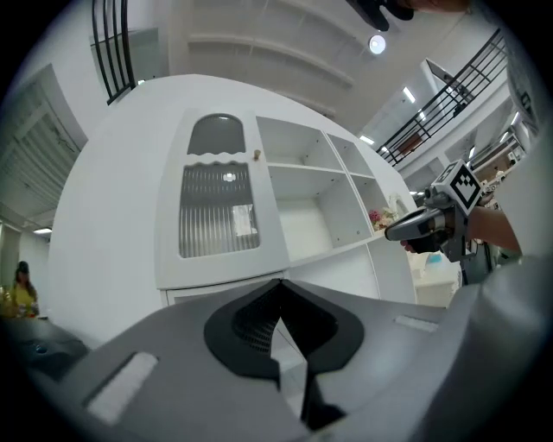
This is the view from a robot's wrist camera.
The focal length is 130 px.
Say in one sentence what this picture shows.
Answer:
A wide-angle view over a dark gripper shows a white cabinet with a glass-paneled door and open shelves in a bright indoor space.
am i right that the tall white cabinet at (285, 173) is further from camera than point (189, 151)
Answer:
Yes
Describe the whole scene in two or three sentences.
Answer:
A white cabinet with a ribbed glass door and mostly empty open cubbies stands in the middle of a fisheye view, with a gripper in the foreground. On the right, an arm extends toward the shelves with another gripper-like device carrying a black-and-white marker. Black railings are visible higher up on both sides, and a person in yellow is at the far left.
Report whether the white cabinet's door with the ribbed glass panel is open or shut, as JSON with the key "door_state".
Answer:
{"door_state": "shut"}
